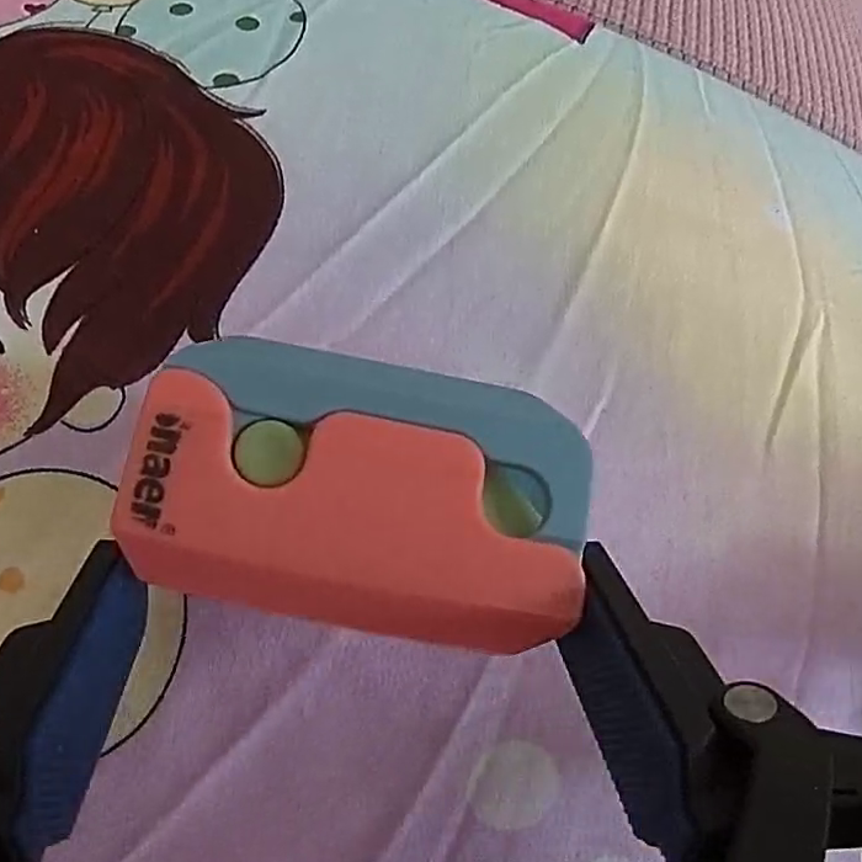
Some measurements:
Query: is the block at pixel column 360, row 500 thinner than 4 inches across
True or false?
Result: True
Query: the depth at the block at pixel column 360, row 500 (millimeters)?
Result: 105 millimeters
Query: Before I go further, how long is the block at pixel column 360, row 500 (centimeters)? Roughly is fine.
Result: 7 centimeters
